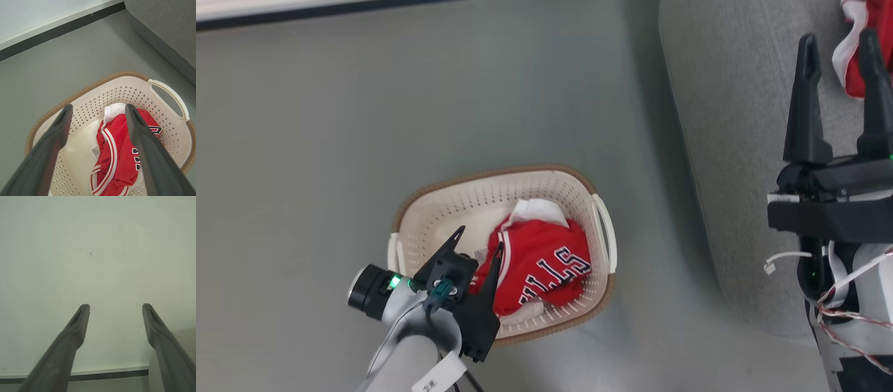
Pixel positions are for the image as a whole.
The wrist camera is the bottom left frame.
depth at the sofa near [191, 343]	29.3 centimetres
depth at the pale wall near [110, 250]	45.8 centimetres
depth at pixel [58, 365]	6.6 centimetres
